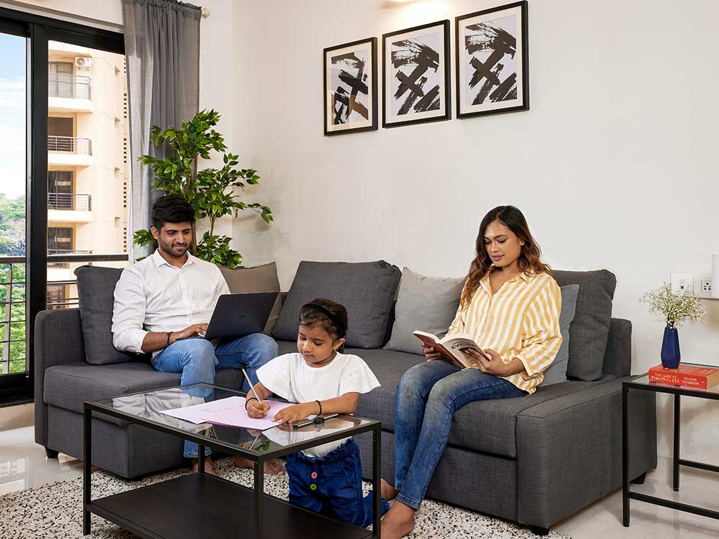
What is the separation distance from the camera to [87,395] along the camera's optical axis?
3.05m

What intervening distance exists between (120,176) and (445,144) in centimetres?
210

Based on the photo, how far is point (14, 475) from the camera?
316 cm

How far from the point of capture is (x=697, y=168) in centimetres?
288

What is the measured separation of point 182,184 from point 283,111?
79 centimetres

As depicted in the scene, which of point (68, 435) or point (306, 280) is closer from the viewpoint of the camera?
point (68, 435)

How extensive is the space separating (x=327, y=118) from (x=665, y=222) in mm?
2111

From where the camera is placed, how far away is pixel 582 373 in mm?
2852

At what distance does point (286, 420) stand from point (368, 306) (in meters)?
1.68

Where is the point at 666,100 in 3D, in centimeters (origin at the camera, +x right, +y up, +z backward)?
(128, 70, -296)

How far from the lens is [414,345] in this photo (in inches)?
135

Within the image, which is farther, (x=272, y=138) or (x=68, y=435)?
(x=272, y=138)

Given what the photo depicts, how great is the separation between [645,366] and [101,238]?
10.5ft

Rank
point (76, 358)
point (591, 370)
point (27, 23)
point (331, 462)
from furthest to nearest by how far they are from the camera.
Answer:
point (27, 23)
point (76, 358)
point (591, 370)
point (331, 462)

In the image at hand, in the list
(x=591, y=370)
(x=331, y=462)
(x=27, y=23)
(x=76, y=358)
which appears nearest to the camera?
(x=331, y=462)

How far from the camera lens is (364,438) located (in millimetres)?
2886

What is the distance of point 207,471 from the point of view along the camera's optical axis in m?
3.09

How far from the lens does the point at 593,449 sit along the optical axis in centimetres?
254

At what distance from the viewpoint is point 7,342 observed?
4207 mm

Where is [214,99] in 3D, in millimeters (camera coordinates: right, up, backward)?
(-939, 1109, -4846)

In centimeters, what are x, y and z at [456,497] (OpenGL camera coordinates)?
(34, -80, -255)

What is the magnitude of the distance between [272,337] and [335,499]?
1.90 meters

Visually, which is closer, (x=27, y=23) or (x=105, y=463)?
(x=105, y=463)
